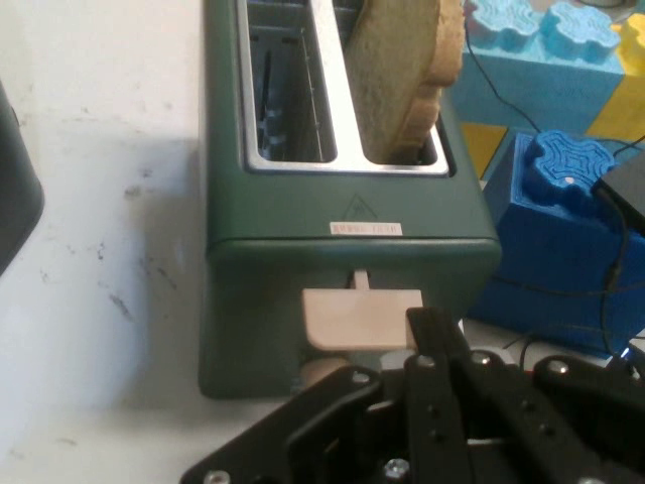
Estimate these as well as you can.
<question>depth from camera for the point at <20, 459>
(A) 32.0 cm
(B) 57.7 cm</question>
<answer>A</answer>
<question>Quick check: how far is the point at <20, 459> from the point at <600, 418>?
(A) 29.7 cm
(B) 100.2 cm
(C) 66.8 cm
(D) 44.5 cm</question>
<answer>A</answer>
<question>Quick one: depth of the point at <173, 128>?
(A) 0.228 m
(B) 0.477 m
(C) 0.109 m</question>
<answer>B</answer>
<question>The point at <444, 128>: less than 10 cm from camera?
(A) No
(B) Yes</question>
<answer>A</answer>
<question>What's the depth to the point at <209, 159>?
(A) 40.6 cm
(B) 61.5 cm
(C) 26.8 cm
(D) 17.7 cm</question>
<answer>C</answer>
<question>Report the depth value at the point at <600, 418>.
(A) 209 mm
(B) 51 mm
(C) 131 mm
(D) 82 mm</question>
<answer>C</answer>
